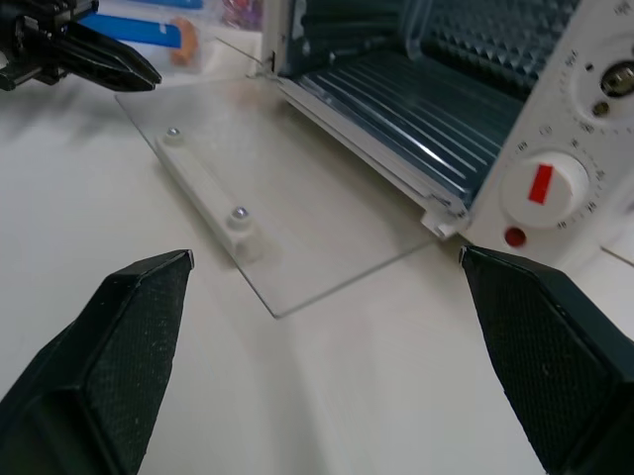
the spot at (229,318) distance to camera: 21.1 cm
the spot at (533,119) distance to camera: 20.8 cm
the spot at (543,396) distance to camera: 6.9 cm
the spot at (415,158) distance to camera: 30.7 cm
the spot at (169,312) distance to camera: 8.7 cm
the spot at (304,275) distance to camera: 23.9 cm
